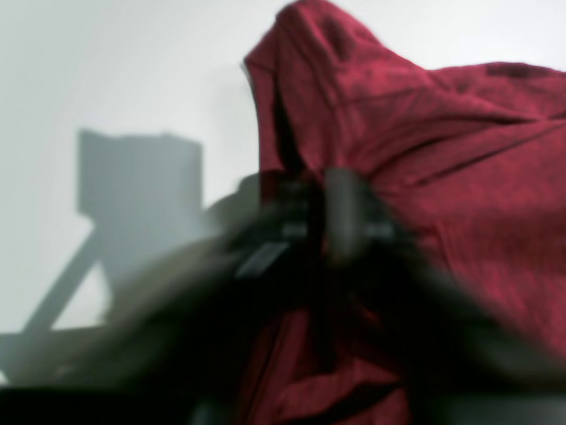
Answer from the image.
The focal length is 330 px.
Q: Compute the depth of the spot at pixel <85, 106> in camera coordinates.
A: 5.6 in
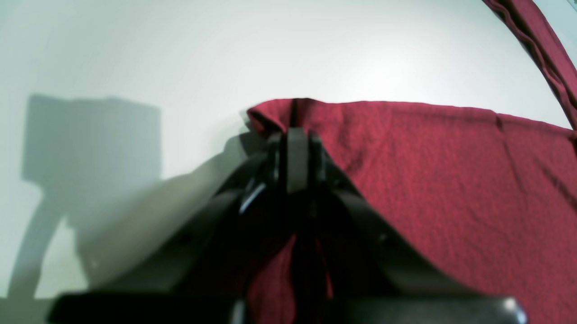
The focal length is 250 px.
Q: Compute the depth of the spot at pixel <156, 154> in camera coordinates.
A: 4.4 in
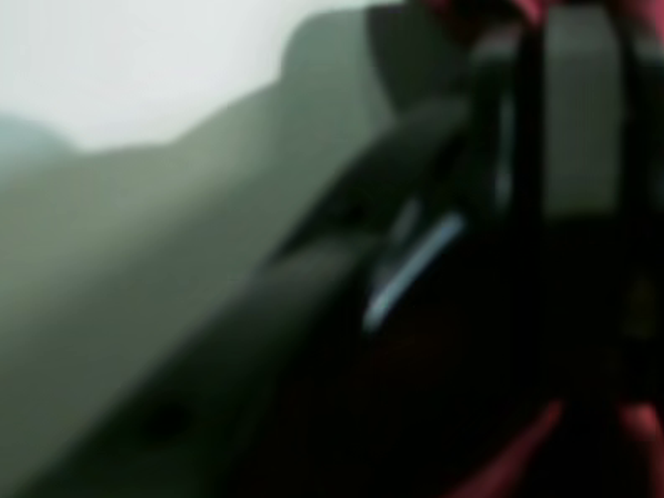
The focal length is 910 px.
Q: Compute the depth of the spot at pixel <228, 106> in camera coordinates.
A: 4.6 in
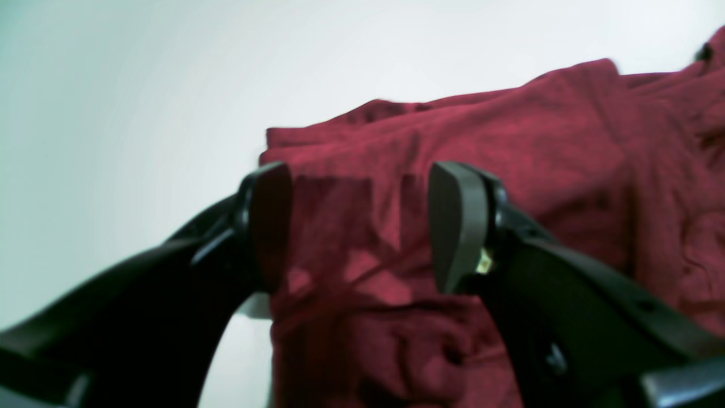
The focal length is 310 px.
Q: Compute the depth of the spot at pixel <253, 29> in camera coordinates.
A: 9.3 in
